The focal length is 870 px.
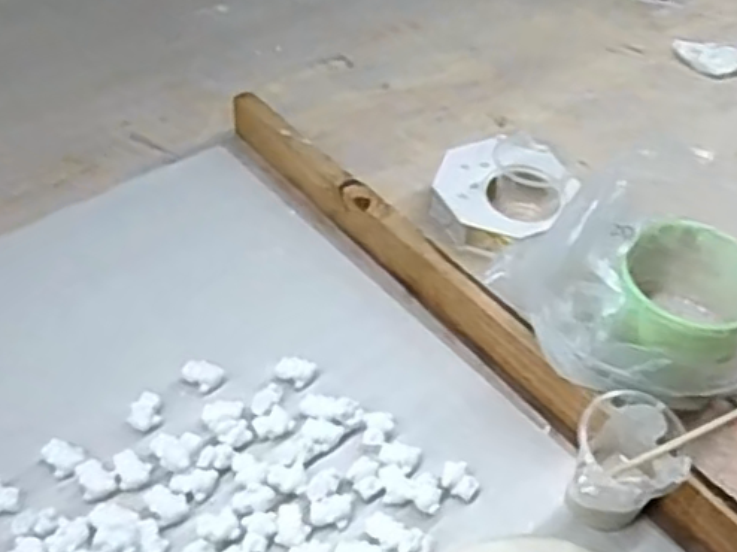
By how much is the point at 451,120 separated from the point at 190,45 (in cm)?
26.8

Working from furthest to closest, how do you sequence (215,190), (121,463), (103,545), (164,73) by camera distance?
(164,73) → (215,190) → (121,463) → (103,545)

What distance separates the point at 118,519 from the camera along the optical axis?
1.689 ft

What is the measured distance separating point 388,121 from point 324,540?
435 millimetres

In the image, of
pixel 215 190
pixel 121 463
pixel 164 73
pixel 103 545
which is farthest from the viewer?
pixel 164 73

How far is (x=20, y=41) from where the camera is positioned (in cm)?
84.5

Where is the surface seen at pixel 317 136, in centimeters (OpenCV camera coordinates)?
(-4.6, -12.7, 79.9)

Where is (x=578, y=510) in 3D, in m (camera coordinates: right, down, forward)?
(0.132, 0.148, 0.538)

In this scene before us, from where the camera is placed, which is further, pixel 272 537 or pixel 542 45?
pixel 542 45

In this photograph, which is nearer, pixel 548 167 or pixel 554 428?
pixel 554 428

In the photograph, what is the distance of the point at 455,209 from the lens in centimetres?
69.9

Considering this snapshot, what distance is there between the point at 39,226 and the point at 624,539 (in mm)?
484

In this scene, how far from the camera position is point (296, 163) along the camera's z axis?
726 mm

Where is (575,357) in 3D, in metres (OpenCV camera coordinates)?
(0.134, 0.053, 0.556)

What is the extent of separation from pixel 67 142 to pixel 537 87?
0.445 meters

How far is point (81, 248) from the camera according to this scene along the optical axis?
0.662m

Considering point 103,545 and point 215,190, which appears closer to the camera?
point 103,545

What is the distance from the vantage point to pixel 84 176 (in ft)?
2.459

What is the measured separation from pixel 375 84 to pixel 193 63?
17.7 cm

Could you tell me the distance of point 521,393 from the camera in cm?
59.8

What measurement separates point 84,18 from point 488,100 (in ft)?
1.310

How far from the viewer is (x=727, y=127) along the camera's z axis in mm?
832

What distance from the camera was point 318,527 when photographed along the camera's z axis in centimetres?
52.2
